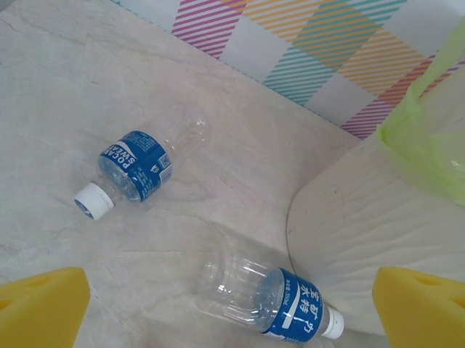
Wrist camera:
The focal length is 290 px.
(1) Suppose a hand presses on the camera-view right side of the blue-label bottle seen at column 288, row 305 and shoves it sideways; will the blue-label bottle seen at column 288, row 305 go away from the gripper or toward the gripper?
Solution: Toward the gripper
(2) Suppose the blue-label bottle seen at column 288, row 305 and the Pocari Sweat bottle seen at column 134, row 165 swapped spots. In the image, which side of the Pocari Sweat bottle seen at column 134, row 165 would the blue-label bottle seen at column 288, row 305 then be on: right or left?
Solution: Left
